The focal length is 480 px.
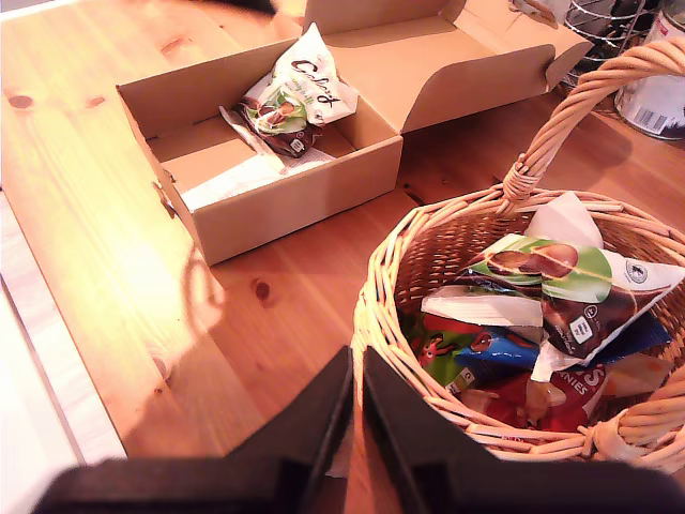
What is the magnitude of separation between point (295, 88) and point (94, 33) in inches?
14.26

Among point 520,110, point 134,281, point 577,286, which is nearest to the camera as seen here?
point 577,286

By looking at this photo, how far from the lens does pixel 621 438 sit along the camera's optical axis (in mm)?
203

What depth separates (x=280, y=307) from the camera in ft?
1.334

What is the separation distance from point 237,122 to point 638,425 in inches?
18.31

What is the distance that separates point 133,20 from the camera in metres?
0.680

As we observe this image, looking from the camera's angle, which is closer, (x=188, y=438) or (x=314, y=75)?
(x=188, y=438)

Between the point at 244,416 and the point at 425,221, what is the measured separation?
0.623ft

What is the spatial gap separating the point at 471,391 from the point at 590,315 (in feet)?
0.317

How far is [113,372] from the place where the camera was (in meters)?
0.368

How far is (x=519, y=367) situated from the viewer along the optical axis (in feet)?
0.922

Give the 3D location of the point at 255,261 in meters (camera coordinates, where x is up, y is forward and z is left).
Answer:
(-0.002, 0.435, 0.085)

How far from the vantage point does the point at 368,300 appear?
277mm

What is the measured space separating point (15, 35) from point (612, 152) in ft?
2.527

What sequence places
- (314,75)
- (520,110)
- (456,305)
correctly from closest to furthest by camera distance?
(456,305) < (314,75) < (520,110)

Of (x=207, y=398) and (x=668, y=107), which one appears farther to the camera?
(x=668, y=107)

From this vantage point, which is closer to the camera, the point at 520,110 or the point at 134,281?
the point at 134,281

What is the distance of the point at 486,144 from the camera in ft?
1.782

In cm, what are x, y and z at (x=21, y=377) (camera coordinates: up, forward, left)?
(-8.6, 35.5, 24.0)

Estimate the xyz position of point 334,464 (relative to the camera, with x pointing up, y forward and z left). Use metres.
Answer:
(-0.039, 0.094, 0.003)

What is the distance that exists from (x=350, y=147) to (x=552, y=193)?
0.854 ft

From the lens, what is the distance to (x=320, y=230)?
45.9cm

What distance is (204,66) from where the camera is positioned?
490mm
